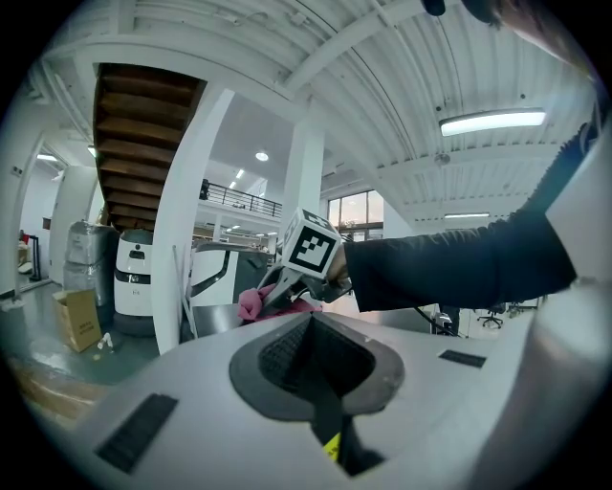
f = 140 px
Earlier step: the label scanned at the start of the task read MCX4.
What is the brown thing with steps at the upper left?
A staircase
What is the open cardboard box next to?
A white and black machine
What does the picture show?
A fisheye view of a white indoor space with a staircase, where a dark-sleeved arm reaches in beside a cube with a black-and-white marker and some pink material.
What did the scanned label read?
The scanned label read MCX4.
Find the depth of the point at (251,302). Give it in centimeters.
19.8cm
